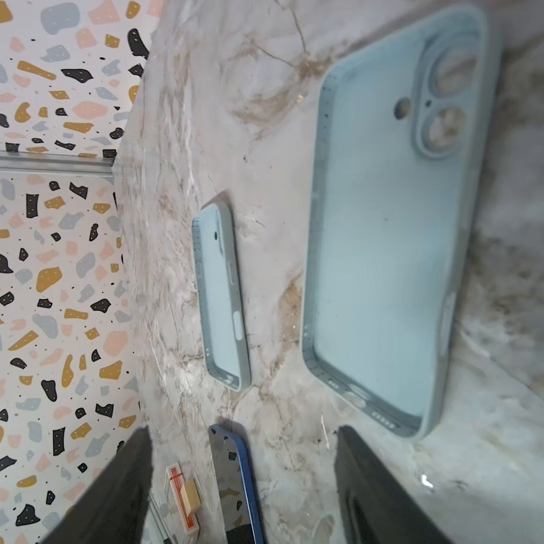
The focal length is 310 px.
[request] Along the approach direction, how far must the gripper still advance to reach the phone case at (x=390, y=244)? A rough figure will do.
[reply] Approx. 6 centimeters.
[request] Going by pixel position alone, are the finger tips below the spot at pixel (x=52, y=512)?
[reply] No.
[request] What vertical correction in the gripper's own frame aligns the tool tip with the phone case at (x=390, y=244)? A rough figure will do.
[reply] Shift 4 centimeters up.
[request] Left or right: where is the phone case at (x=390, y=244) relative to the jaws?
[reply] It's right for the phone case at (x=390, y=244).
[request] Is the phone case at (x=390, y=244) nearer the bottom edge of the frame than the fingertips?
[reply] No.
